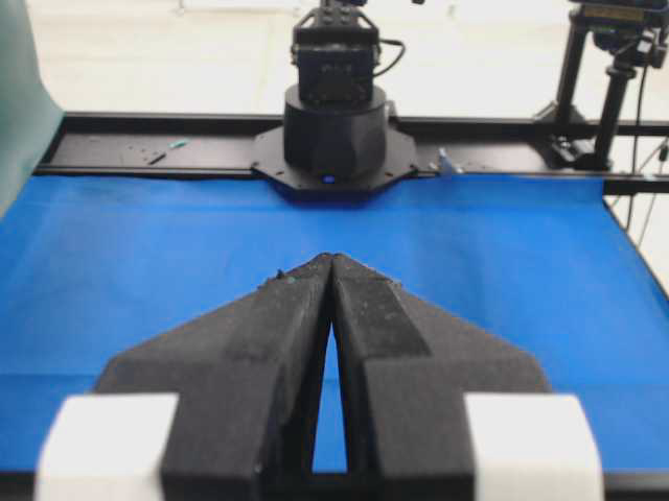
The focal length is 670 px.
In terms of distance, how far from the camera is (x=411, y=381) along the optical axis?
8.7 cm

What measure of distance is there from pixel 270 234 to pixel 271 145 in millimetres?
168

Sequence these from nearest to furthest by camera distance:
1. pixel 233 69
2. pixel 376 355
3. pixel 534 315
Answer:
pixel 376 355, pixel 534 315, pixel 233 69

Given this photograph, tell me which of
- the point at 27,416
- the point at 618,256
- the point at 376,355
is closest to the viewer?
the point at 376,355

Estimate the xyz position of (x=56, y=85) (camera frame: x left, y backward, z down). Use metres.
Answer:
(1.106, -2.767, -0.672)

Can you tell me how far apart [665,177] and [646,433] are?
422mm

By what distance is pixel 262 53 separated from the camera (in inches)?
123.33

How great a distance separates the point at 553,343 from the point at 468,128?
44.5 centimetres

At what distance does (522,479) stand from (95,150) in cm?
90.4

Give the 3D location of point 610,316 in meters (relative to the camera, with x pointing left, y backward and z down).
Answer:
(-0.268, -0.617, 0.066)

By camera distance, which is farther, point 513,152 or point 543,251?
point 513,152

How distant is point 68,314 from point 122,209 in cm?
18.7

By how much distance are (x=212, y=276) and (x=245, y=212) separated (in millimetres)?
123

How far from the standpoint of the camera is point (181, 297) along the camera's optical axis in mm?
634

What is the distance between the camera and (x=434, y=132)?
95.5 centimetres

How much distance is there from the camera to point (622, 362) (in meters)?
0.568

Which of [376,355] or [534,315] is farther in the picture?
[534,315]

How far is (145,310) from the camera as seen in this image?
0.619 meters

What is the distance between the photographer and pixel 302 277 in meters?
0.140

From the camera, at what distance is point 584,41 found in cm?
89.0

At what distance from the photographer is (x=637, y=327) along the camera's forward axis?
23.83 inches

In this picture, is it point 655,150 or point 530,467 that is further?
point 655,150

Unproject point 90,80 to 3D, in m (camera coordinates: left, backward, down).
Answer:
(0.980, -2.809, -0.699)
